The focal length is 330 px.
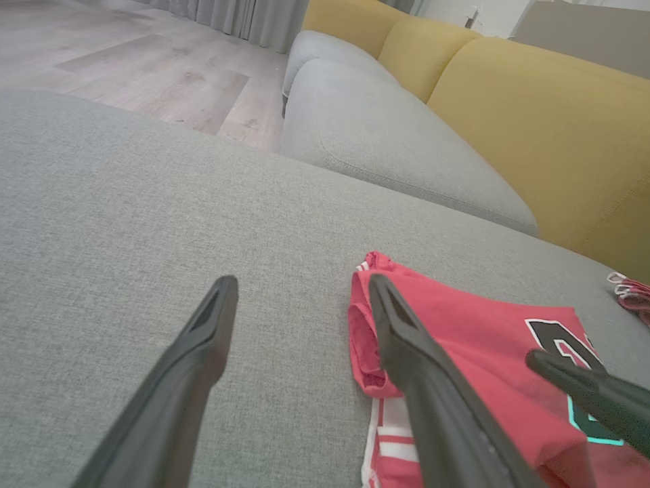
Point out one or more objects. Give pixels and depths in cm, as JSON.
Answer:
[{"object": "yellow backrest", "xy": [579, 149], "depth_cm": 79.2}]

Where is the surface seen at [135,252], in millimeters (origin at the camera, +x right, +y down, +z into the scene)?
(-130, 6, 216)

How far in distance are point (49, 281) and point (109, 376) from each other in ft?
0.240

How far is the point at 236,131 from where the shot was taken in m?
1.409

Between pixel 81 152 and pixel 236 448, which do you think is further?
pixel 81 152

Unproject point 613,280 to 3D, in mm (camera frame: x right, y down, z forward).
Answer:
(392, 50, 461)

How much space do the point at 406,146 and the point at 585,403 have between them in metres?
0.650

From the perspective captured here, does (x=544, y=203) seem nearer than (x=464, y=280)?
No

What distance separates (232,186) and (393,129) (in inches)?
22.73

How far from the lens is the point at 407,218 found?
40.2cm

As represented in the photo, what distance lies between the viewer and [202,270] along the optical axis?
0.224 m

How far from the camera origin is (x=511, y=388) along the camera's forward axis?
205mm

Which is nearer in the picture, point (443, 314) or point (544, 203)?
point (443, 314)

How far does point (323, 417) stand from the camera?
0.182 meters

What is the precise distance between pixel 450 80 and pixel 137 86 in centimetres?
137.8

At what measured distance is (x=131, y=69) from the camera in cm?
156.4

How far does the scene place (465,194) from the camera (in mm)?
701

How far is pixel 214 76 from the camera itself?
1.929 m
